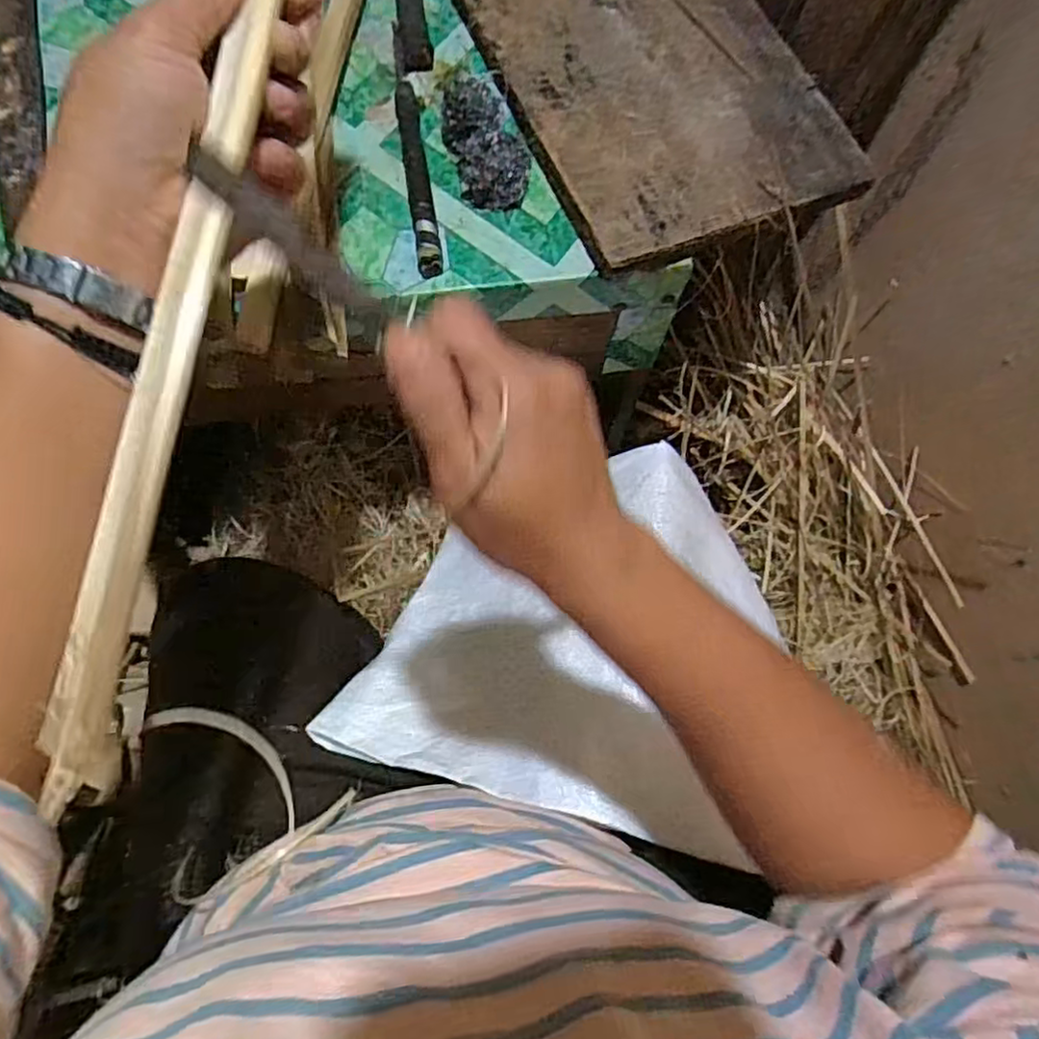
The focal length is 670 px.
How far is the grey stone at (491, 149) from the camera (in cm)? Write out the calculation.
Opposite edges: (458, 70), (507, 211)
Physical size ≈ 10.4 cm
Size in pixels = √((507 - 458)² + (211 - 70)²) = 149 px
Distance = focal length · physical size / size in pixels = 670 · 10.4 / 149 = 46.8 cm
